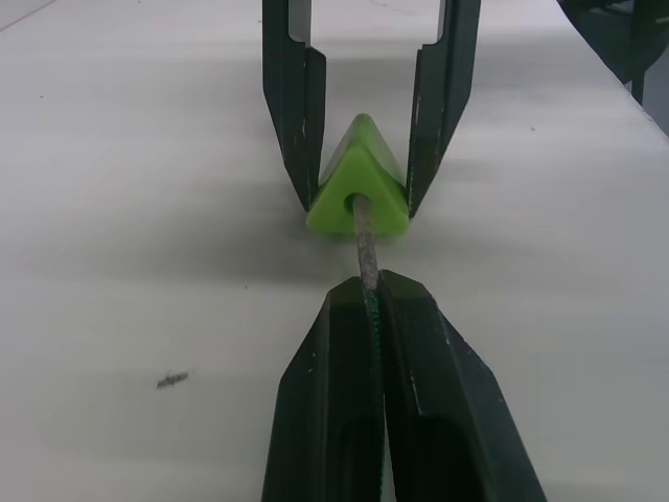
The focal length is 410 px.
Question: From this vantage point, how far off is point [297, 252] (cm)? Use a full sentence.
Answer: In this image, the depth of point [297, 252] is roughly 12.8 cm.

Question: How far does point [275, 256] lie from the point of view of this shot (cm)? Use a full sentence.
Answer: In this image, the depth of point [275, 256] is roughly 12.7 cm.

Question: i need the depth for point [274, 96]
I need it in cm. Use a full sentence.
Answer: Point [274, 96] appears at a camera distance of 11.8 cm.

